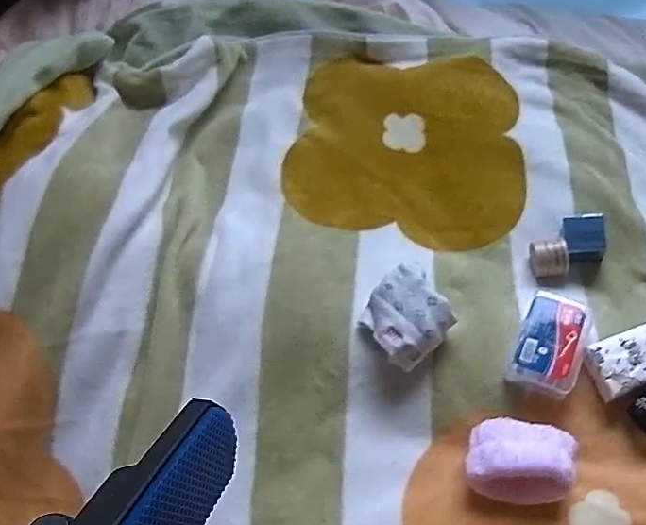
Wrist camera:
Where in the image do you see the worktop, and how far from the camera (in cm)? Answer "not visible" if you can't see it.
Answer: not visible
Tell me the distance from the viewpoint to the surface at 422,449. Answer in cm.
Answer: approx. 44.6 centimeters
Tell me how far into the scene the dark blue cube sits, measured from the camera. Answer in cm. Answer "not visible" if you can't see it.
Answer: approx. 50.6 centimeters
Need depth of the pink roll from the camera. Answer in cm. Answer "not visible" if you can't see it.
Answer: approx. 38.8 centimeters
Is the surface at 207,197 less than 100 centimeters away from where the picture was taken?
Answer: yep
